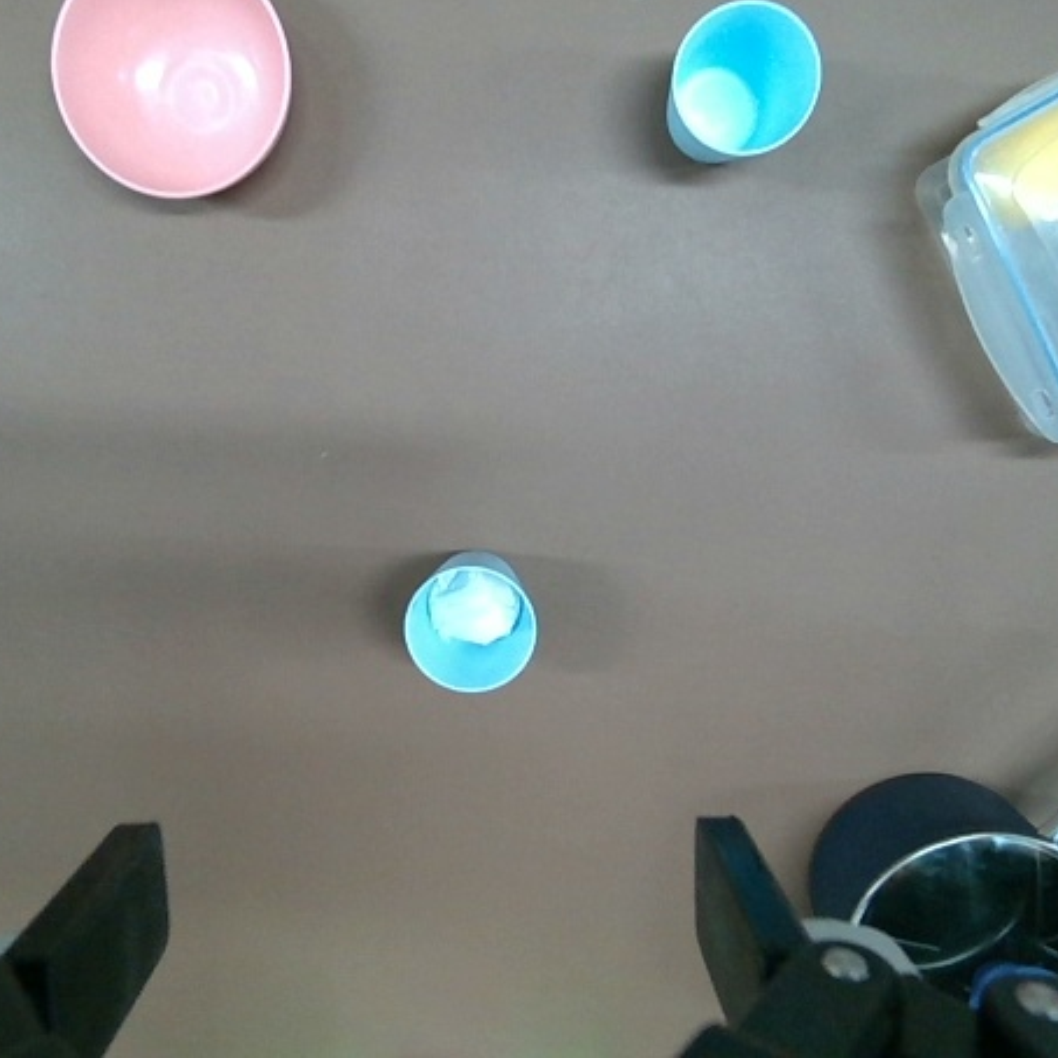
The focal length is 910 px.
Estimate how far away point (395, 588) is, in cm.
60.3
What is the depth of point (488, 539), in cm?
59.6
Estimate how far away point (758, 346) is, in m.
0.568
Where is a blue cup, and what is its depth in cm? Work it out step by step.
Pixel: (749, 68)
Edge pixels: (744, 1), (744, 154)
Size in the image = 154 - 1 = 153 px
Real size ~ 8.7 cm
Depth = focal length * real size / size in the image = 910 * 8.7 / 153 = 51.7 cm
